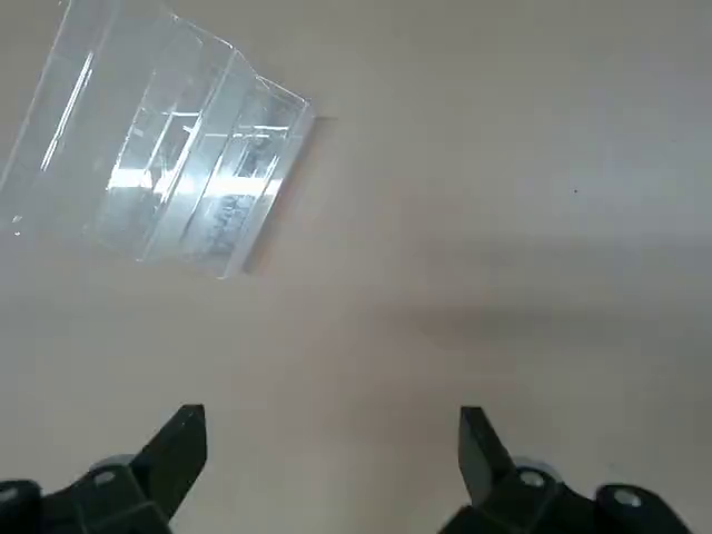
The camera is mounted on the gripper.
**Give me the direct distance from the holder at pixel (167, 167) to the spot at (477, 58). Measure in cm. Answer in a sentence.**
A straight line from the holder at pixel (167, 167) to the spot at (477, 58) would be 41.2 cm long.

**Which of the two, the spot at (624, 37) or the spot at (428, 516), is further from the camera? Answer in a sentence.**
Checking the spot at (624, 37) against the spot at (428, 516), the farther from the camera turns out to be the spot at (428, 516).

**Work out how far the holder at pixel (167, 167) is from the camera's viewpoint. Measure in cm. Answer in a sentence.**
From where the picture was taken, the holder at pixel (167, 167) is about 55.0 cm away.

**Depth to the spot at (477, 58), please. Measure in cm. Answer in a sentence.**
Relative to the camera, the spot at (477, 58) sits at a depth of 52.6 cm.

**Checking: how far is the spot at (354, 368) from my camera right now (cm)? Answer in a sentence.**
The distance between the camera and the spot at (354, 368) comes out to 58.2 cm.

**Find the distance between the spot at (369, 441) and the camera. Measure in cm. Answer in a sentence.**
The estimated depth of the spot at (369, 441) from the camera is 59.4 cm.

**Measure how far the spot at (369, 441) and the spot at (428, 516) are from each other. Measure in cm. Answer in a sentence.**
Measured in 3D, the distance from the spot at (369, 441) to the spot at (428, 516) is 13.9 cm.

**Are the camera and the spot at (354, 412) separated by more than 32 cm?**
Yes.

